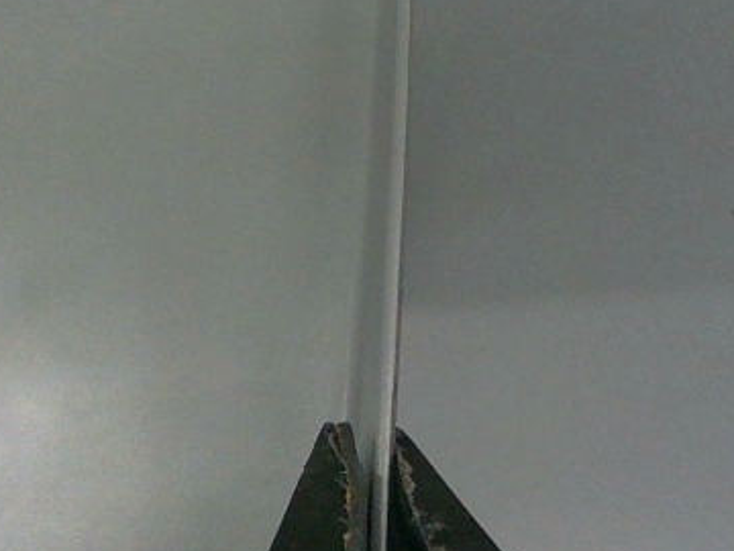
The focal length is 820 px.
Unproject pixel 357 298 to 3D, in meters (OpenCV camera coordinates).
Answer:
(-0.001, 0.003, 0.117)

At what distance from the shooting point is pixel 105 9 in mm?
162

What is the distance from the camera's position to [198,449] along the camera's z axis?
0.368 ft

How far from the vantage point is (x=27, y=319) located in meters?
0.13

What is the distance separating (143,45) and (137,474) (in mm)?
84

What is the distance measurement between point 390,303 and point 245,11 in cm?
7.2

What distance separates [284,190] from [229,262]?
0.01 metres

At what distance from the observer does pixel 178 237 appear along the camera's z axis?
0.13 metres

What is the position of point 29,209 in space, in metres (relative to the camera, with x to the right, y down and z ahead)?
(-0.060, -0.012, 0.139)

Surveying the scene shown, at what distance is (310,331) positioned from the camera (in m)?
0.12

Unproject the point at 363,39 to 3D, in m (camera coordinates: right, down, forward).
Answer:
(-0.001, -0.040, 0.140)

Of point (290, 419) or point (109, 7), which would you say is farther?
point (109, 7)

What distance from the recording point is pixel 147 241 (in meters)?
0.13

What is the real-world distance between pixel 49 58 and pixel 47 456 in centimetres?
8.3

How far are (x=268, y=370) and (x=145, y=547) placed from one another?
0.095 feet

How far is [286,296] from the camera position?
0.12 m

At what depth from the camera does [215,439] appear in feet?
0.37

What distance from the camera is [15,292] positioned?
131 millimetres

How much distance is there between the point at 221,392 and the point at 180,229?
0.099ft

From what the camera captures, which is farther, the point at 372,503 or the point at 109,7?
the point at 109,7
